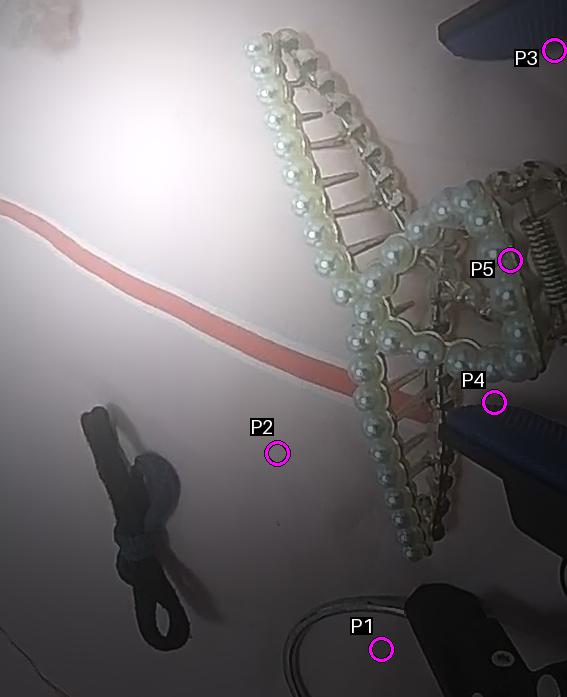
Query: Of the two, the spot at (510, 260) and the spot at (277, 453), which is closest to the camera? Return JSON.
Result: {"estimate": "spot at (510, 260)"}
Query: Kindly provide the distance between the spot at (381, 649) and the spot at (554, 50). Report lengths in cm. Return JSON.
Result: {"estimate_cm": 15}
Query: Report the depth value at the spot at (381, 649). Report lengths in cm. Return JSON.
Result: {"estimate_cm": 17}
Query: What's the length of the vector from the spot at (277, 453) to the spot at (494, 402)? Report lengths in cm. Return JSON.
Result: {"estimate_cm": 6}
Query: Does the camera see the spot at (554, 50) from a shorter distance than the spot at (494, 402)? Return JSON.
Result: {"estimate": true}
